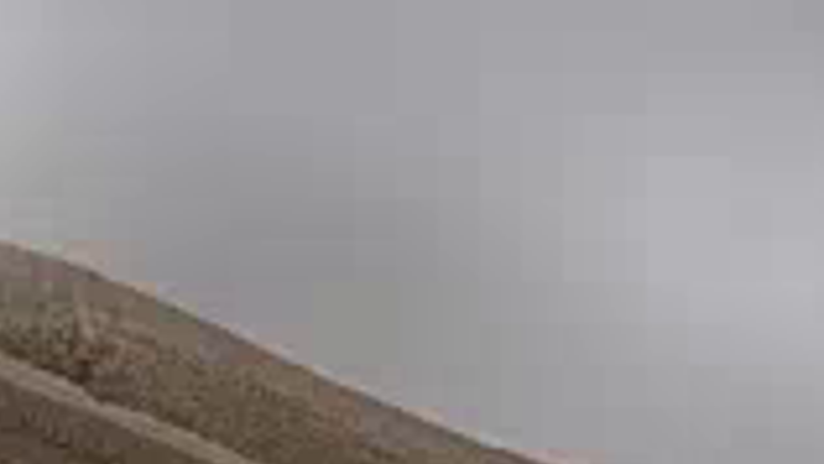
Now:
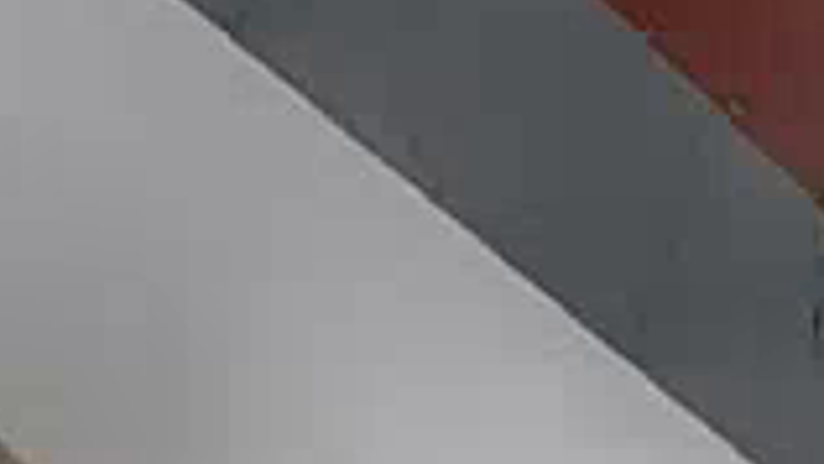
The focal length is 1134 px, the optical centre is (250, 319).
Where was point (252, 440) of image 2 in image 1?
[395, 162]
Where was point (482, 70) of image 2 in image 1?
out of view
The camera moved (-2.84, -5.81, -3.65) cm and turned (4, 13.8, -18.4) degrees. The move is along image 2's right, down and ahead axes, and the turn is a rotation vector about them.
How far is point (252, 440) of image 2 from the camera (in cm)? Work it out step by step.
Same point in image 1: (395, 162)
Lens distortion: small
Without the rotation = (395, 162) rotated by (-4, -13.8, 18.4) degrees = (154, 251)
Parallax in y = 251 − 440 = -189 px
Pixels from centre = 251 − 319 = -68 px
Depth = (focal length × move down − pixels from centre × move ahead) / parallax = (1134 × (-5.81) − (-68) × (-3.65)) / (-189) = (-6588.54 − 248.2) / (-189) = -6836.74 / (-189) = 36.2 cm
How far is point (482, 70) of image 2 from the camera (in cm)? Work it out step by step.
Same point in image 1: out of view, so can't triangulate
Depth by eye ≈ 187.4 cm
